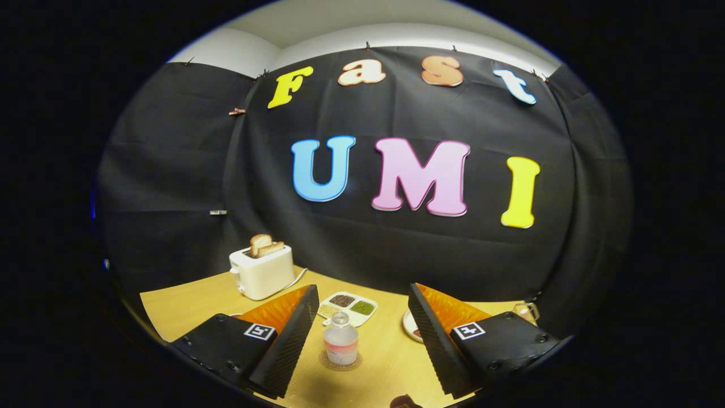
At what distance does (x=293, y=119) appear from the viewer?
0.79 meters

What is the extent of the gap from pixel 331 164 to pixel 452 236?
0.57 m

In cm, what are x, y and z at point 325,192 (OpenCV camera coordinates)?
(-16.9, -8.7, 74.6)

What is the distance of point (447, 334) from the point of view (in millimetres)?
69

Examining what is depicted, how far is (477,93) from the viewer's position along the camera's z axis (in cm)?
53.0

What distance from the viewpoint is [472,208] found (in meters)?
0.58

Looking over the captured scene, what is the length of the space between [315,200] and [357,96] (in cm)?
57.5

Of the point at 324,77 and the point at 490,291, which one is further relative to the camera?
the point at 324,77

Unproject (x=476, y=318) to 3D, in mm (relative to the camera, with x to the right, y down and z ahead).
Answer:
(66, 74, 79)

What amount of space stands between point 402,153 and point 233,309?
0.84m

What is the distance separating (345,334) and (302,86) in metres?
1.21

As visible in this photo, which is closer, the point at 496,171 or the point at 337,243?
the point at 496,171

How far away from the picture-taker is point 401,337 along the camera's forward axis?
349 mm

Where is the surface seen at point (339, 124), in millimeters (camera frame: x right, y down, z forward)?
(-117, -427, 713)

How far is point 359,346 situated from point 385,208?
0.52 metres

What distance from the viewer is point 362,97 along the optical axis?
67.6 cm

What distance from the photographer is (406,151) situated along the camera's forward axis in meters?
0.64

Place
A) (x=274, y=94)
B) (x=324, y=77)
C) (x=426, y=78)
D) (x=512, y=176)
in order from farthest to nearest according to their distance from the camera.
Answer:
1. (x=274, y=94)
2. (x=324, y=77)
3. (x=426, y=78)
4. (x=512, y=176)

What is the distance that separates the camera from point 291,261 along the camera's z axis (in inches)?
23.24

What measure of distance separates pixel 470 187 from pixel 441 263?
13.11 inches

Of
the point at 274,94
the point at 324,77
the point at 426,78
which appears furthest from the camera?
the point at 274,94

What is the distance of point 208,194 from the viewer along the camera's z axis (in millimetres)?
837

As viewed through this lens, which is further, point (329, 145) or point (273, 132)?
point (273, 132)
